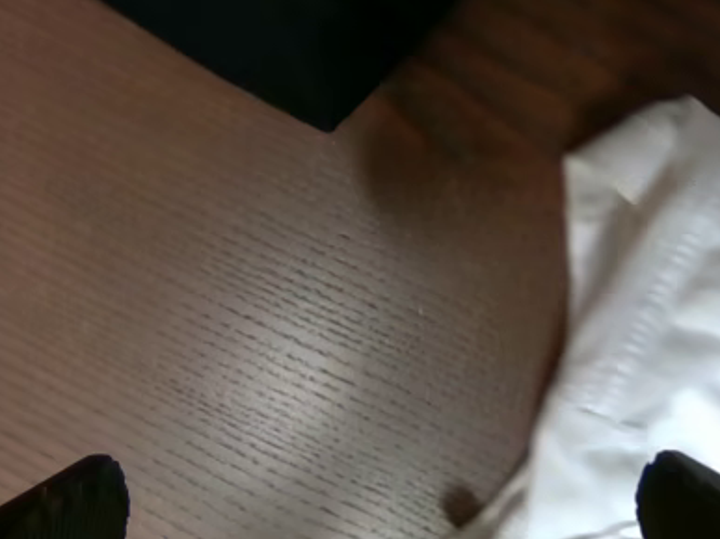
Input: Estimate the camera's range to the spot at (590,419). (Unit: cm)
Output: approx. 18.5 cm
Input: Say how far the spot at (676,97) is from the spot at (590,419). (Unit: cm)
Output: approx. 9.9 cm
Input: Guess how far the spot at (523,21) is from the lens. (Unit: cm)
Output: approx. 16.9 cm
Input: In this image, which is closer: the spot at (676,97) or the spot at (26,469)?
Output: the spot at (676,97)
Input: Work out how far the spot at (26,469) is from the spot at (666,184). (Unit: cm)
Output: approx. 23.6 cm
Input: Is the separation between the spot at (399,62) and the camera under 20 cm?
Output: yes
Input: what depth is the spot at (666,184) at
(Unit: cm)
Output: approx. 16.9 cm
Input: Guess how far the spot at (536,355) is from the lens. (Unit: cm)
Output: approx. 18.8 cm
